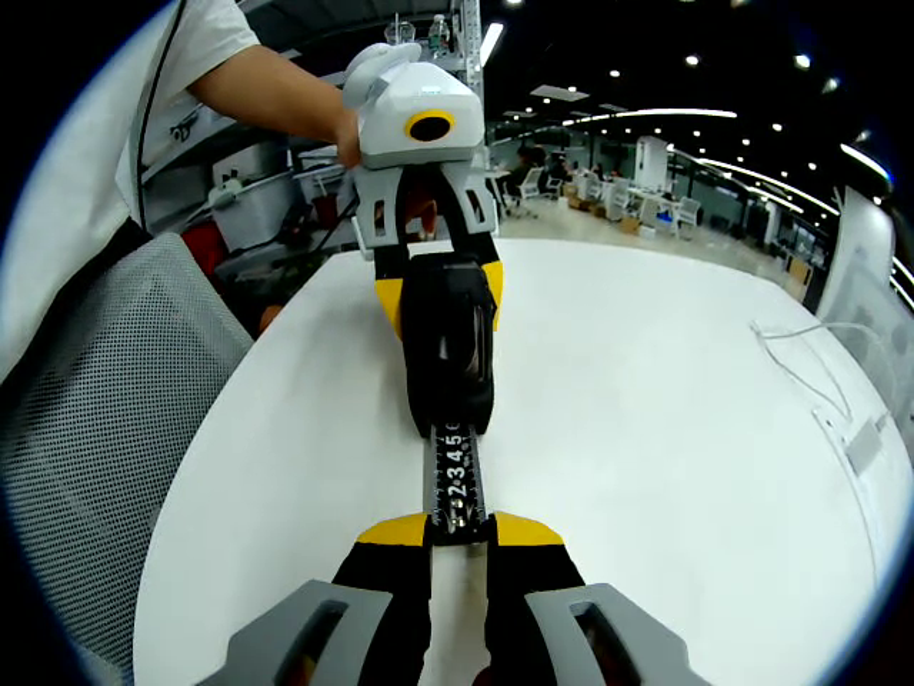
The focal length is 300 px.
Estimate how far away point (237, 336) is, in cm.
25.5
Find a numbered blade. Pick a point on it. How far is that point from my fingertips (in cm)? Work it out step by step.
Where the fingertips would meet: pixel (469, 501), depth ~ 12.5 cm
Numbered blade: pixel (459, 508), depth ~ 11.8 cm
Forward = object depth - fingertip depth = 11.8 - 12.5 = -0.7 cm
Right of the fingertips ~ -0.5 cm
Down from the fingertips ~ -0.1 cm
Straight-line distance = sqrt(forward**2 + right**2 + down**2) = sqrt((-0.7)**2 + (-0.5)**2 + (-0.1)**2) = 0.9 cm
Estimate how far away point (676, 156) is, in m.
3.224
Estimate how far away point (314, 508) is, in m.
0.126
